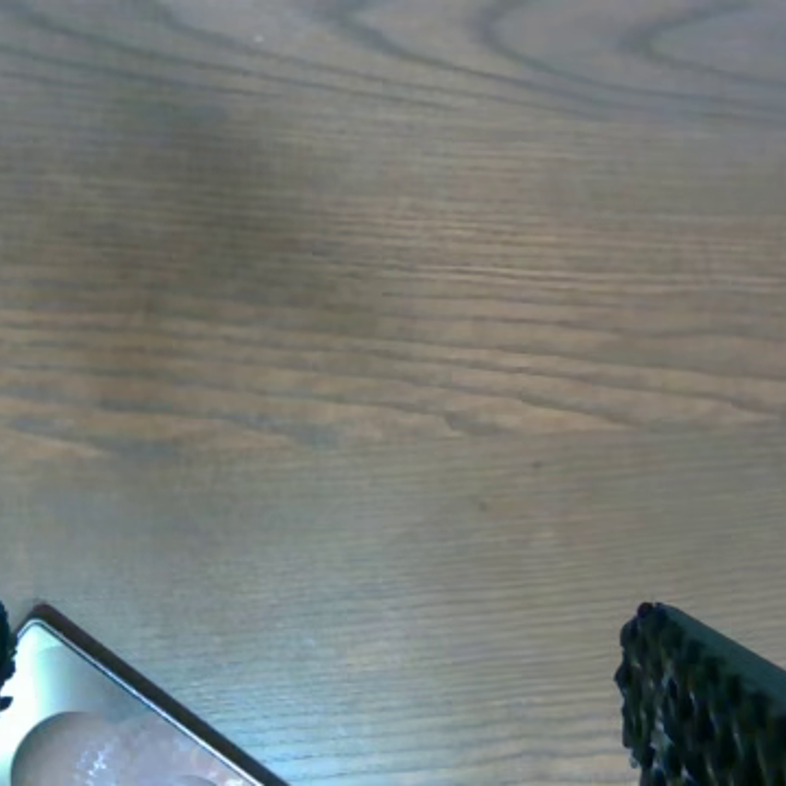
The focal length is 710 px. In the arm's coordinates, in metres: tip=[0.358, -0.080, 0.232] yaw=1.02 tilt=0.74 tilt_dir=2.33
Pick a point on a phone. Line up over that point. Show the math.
Phone: at (90, 730)
Where the gripper would land: (194, 597)
Gap right in the image: about -0.040 m
Gap up in the image: about -0.055 m
Image right, in the arm's axes = (cos(yaw), sin(yaw)) = (cos(1.02), sin(1.02)) = (0.523, 0.852)
Image up, in the arm's axes = (-sin(yaw), cos(yaw)) = (-0.852, 0.523)
Move = gap right * image right + gap up * image up = -0.040 * (0.523, 0.852) + (-0.055) * (-0.852, 0.523) = (0.026, -0.063) m
Goal = tip + move = (0.358, -0.080) + (0.026, -0.063) = (0.384, -0.143) m
Distance to move = sqrt(0.026^2 + (-0.063)^2) = 0.068 m
Lined up already (within 0.02 m)? 0.068 >= 0.02, so no
